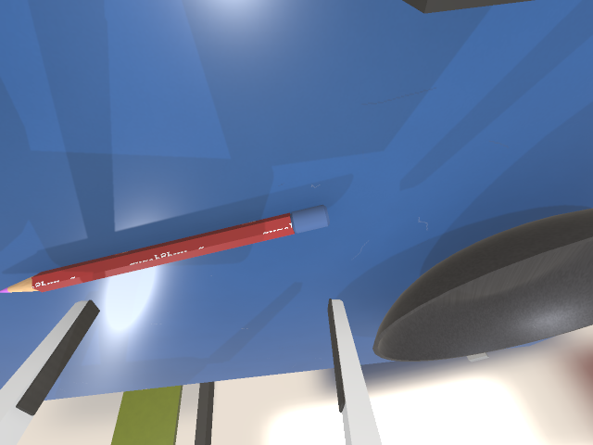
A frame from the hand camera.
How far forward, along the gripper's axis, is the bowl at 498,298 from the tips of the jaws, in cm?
4.9 cm ahead.
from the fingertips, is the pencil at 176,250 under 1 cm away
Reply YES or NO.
NO
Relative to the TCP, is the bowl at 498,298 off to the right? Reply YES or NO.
YES
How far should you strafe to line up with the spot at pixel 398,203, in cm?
Around 7.7 cm to the right.
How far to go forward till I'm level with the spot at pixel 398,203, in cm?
2.1 cm in the pointing direction.
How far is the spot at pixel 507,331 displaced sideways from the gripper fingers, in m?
About 0.198 m to the right.
